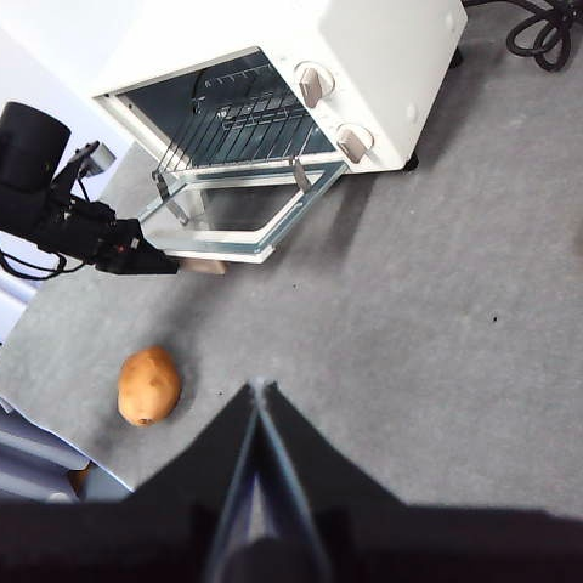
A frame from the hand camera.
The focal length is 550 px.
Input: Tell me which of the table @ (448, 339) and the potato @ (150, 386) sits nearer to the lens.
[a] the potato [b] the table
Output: [b] the table
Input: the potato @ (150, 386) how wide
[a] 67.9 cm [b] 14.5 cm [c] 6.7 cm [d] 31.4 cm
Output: [c] 6.7 cm
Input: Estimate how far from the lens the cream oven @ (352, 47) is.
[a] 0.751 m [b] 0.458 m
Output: [b] 0.458 m
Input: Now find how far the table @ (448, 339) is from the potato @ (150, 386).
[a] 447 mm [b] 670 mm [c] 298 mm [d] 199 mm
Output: [c] 298 mm
